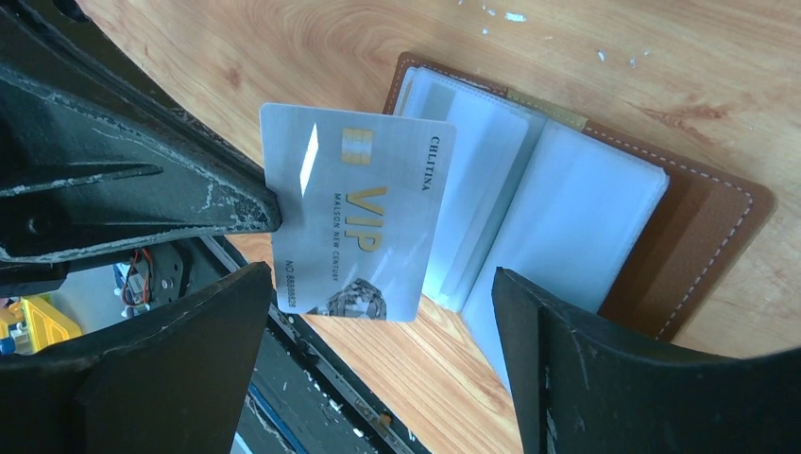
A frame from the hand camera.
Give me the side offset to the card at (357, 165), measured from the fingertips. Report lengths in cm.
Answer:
Left 0.6 centimeters.
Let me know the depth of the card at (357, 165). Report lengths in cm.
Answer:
11.9 centimeters.
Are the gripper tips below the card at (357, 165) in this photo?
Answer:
Yes.
